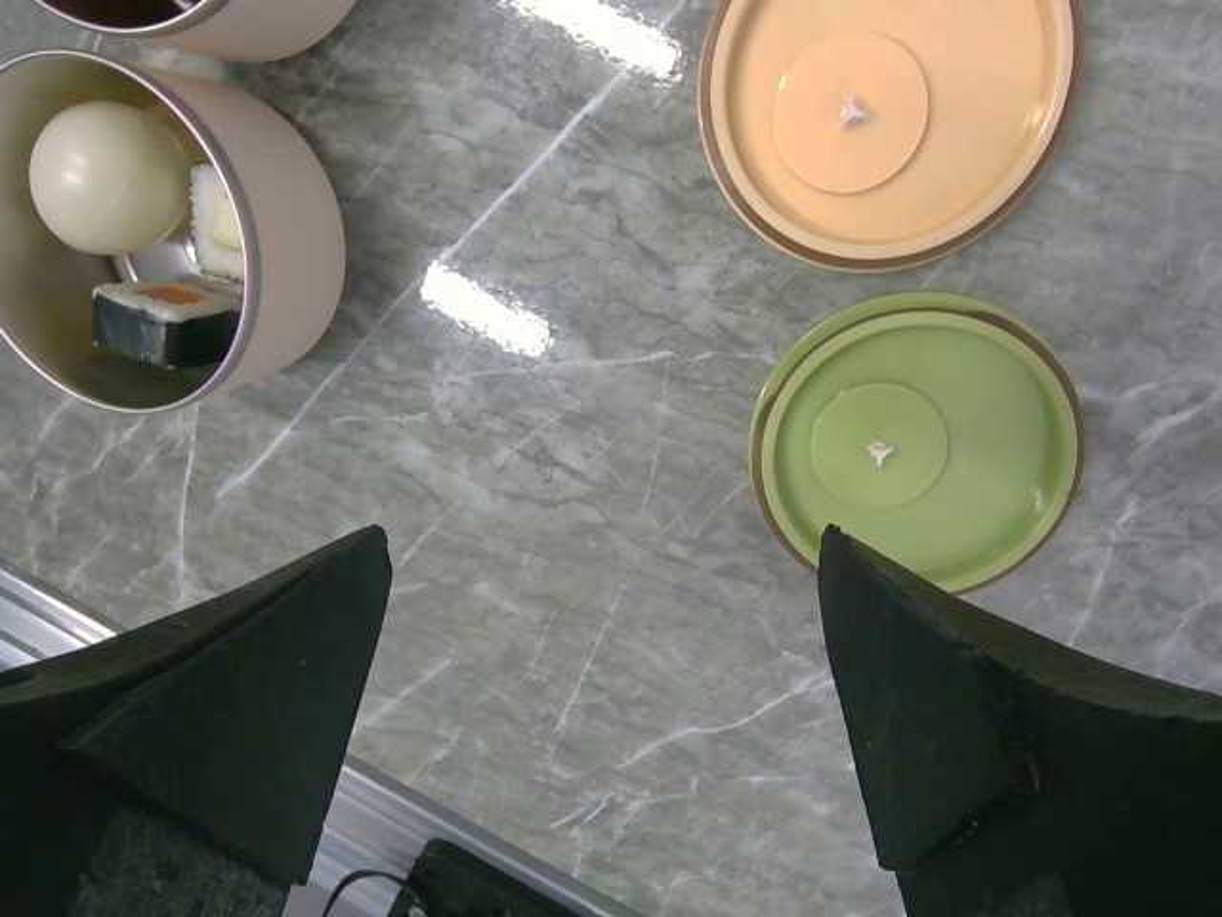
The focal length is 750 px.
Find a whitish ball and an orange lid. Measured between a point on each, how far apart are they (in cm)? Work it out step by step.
Whitish ball: at (105, 176), depth ≈ 25.8 cm
Orange lid: at (888, 125), depth ≈ 23.3 cm
Offset across the image ≈ 26.3 cm
Depth offset = 25.8 − 23.3 = 2.5 cm
Distance = √(offset across the image² + depth offset²) = √(26.3² + 2.5²) = 26.4 cm
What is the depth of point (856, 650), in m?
0.124
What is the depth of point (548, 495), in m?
0.313
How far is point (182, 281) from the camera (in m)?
0.309
